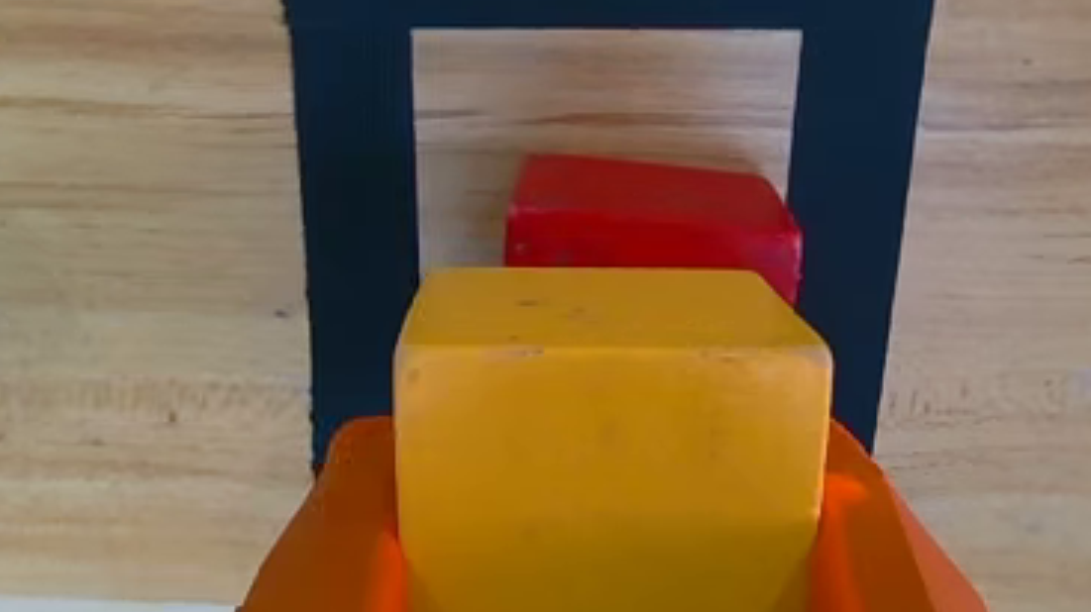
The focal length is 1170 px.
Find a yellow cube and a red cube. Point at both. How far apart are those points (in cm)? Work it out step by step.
Yellow cube: at (610, 473), depth ≈ 11.3 cm
Red cube: at (649, 221), depth ≈ 15.7 cm
Difference across the image ≈ 3.2 cm
Depth difference = 15.7 − 11.3 = 4.4 cm
Straight-line distance = √(difference across the image² + depth difference²) = √(3.2² + 4.4²) = 5.4 cm
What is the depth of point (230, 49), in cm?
19.0
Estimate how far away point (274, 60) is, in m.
0.190
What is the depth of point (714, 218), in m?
0.159
